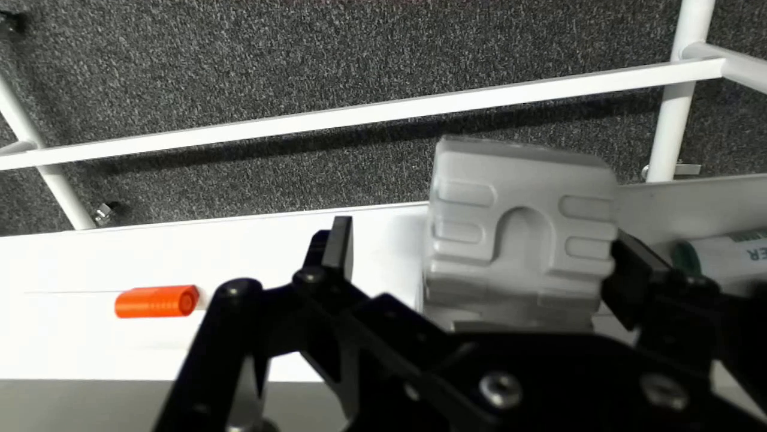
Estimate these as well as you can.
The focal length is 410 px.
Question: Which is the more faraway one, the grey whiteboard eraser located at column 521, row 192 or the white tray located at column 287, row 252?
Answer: the white tray

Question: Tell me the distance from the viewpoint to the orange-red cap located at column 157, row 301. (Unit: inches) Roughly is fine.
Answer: about 9 in

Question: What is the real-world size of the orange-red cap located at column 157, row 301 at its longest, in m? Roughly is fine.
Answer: about 0.05 m

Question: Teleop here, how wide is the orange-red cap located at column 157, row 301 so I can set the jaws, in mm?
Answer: about 17 mm

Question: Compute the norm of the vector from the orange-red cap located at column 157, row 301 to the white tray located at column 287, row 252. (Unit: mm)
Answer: about 79 mm

